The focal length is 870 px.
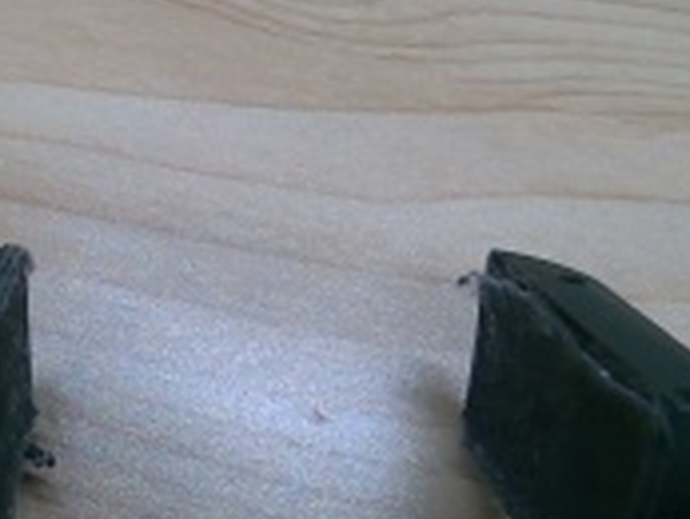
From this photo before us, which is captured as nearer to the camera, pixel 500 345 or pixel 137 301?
pixel 500 345

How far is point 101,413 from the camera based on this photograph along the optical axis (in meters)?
0.105

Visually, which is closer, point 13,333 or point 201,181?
point 13,333

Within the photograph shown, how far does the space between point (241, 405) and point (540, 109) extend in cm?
6.9

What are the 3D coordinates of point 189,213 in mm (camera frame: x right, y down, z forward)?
(-22, -7, 123)

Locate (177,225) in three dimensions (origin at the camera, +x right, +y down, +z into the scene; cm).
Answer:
(-2.4, -0.5, 12.2)

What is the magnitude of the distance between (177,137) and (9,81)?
0.094ft

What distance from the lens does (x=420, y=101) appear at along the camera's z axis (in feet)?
0.462

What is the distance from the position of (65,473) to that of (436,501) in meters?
0.045

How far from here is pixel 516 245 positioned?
0.426ft

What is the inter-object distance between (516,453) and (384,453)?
0.075ft

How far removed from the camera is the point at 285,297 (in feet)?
0.389

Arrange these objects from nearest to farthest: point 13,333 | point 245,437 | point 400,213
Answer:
1. point 13,333
2. point 245,437
3. point 400,213

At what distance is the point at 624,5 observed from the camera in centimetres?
16.0

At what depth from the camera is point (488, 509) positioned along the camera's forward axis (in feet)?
0.357

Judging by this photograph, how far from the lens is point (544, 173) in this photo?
13.8 centimetres

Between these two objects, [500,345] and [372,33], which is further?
[372,33]

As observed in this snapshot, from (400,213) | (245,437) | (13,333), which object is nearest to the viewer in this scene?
(13,333)

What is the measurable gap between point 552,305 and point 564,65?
73 millimetres

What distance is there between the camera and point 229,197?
0.126 metres

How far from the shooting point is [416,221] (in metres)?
0.129

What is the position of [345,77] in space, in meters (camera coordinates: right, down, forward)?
(-0.001, -0.029, 0.141)

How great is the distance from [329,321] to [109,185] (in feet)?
0.123
